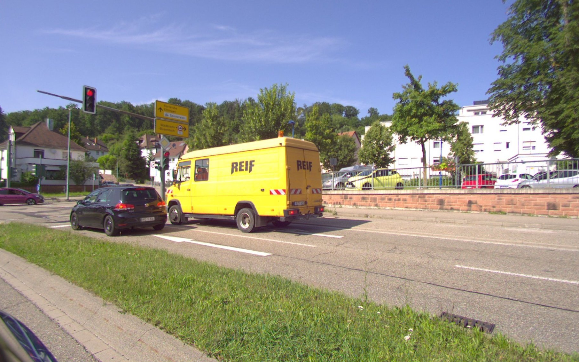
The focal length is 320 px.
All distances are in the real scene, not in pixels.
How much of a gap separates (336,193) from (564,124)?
862 inches

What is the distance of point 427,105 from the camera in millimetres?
15890

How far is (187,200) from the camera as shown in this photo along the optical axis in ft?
37.5

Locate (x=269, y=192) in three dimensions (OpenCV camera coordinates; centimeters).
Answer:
(-58, 32, 896)

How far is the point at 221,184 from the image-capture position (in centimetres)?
1030

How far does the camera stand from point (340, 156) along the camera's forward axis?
51.7 metres

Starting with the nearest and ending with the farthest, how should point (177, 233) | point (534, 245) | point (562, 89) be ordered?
1. point (534, 245)
2. point (177, 233)
3. point (562, 89)

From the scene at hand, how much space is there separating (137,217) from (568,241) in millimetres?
10880

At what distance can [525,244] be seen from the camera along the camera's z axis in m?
7.70

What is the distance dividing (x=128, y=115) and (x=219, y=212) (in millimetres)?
10867

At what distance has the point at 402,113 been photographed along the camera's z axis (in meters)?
16.2

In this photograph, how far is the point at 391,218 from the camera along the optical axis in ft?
41.6

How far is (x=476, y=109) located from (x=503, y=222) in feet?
163

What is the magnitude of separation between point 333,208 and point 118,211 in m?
10.9

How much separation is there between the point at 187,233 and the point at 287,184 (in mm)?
3597

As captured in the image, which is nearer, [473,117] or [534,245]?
[534,245]

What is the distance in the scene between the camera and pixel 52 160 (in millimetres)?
52399

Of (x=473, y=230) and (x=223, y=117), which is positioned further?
(x=223, y=117)

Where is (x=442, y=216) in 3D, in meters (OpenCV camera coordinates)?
(5.76, 1.31, 12.19)

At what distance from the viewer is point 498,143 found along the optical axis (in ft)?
160

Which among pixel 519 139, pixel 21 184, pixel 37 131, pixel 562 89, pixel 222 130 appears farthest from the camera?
pixel 37 131

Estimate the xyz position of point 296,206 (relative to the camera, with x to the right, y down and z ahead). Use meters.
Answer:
(0.20, 0.71, 9.12)

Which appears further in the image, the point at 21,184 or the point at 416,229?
the point at 21,184
